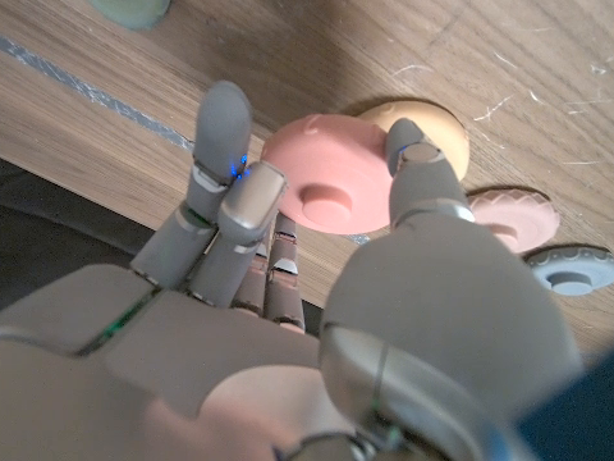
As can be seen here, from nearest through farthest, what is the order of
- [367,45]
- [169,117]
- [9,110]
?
[367,45] → [169,117] → [9,110]

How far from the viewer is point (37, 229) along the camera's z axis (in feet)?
1.218

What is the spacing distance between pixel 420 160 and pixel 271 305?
77 mm

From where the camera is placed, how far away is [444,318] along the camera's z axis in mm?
51

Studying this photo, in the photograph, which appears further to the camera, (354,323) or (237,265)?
(237,265)

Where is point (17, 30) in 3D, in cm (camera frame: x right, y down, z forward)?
(-22.8, -14.5, 20.2)

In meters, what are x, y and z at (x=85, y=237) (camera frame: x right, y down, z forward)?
(-0.341, 0.010, 0.398)

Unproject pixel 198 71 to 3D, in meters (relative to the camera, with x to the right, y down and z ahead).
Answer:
(-0.079, -0.107, 0.203)

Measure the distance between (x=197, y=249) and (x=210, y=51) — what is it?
154 millimetres

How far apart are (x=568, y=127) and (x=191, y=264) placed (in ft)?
0.732

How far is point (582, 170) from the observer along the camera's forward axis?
21.2cm

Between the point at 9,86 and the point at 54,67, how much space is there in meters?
0.083

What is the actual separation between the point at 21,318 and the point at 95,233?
0.449 m

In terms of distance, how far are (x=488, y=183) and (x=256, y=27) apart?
0.193 m

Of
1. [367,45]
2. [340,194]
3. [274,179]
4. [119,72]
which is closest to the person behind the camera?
[274,179]

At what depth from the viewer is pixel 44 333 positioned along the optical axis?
50mm

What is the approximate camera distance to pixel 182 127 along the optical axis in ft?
0.825

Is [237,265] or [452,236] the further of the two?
[237,265]

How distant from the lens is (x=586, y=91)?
0.172m

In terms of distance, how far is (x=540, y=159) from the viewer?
0.690ft

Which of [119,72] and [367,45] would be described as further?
[119,72]

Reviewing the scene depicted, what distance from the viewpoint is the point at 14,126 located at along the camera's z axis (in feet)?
1.002

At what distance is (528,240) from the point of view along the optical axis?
25.0 cm
